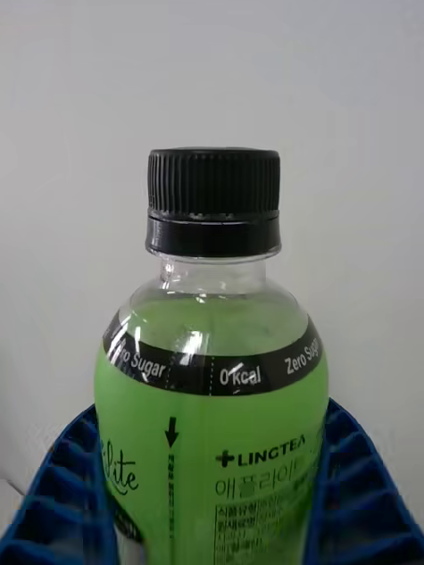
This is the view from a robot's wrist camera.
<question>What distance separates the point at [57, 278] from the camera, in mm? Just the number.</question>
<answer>358</answer>
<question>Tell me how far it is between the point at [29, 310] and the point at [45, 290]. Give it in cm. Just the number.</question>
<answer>4.4</answer>
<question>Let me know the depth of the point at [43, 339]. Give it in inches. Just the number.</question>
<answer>15.9</answer>
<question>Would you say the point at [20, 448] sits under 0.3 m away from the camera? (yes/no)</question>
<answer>No.</answer>
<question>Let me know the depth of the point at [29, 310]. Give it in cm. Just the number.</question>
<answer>39.6</answer>
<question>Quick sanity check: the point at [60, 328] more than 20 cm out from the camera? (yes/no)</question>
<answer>Yes.</answer>
